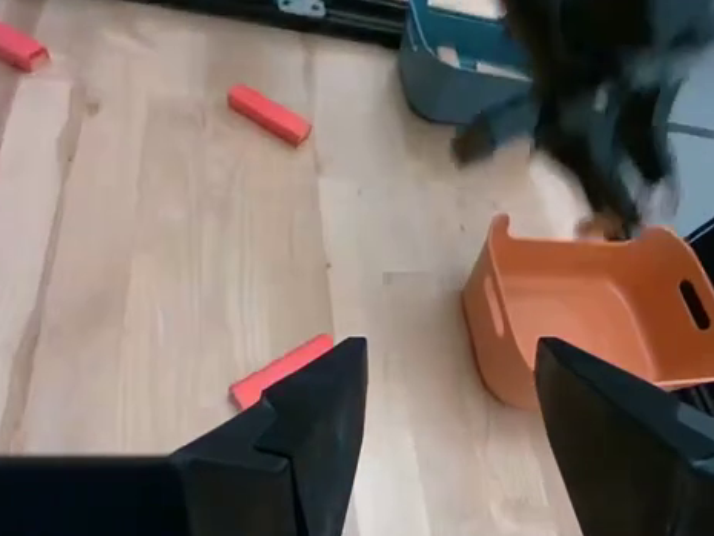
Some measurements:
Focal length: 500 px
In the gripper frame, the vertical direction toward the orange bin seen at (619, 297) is down.
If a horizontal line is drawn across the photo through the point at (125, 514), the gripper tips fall above it.
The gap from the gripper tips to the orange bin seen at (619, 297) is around 416mm.
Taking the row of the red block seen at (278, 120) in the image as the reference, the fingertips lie below it.
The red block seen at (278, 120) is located 390mm from the end effector's fingertips.
